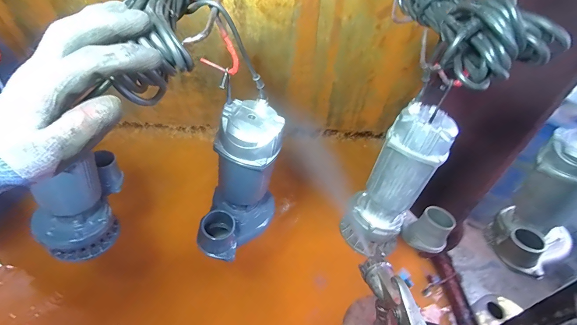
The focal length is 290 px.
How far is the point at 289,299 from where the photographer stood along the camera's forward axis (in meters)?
1.128

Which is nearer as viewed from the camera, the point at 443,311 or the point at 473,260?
the point at 443,311

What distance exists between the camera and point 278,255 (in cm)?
120.9

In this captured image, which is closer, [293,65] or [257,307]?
[257,307]

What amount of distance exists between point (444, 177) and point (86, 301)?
1.486 meters

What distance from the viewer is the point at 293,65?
1.297m

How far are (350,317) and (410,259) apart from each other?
44.99 inches

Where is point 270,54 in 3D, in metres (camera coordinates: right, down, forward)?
(-0.079, -0.467, 1.259)

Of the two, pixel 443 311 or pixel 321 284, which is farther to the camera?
pixel 443 311

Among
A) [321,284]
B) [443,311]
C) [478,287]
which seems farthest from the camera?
[478,287]

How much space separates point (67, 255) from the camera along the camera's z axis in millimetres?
712

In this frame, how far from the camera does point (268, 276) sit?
1.196 m

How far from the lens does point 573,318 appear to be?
1.517 feet

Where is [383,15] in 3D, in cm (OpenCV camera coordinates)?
(37.6, -58.1, 114.9)

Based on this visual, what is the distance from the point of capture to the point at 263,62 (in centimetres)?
128.2

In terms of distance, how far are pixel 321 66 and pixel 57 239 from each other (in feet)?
3.648

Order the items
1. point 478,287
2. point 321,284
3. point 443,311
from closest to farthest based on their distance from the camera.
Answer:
1. point 321,284
2. point 443,311
3. point 478,287

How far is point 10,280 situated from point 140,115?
0.847 metres

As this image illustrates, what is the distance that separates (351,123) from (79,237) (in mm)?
1262

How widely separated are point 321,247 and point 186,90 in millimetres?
952

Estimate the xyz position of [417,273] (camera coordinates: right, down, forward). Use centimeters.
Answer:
(56.7, 48.6, 126.9)

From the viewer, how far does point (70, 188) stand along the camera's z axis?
0.661 metres

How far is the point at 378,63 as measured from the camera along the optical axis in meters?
1.273
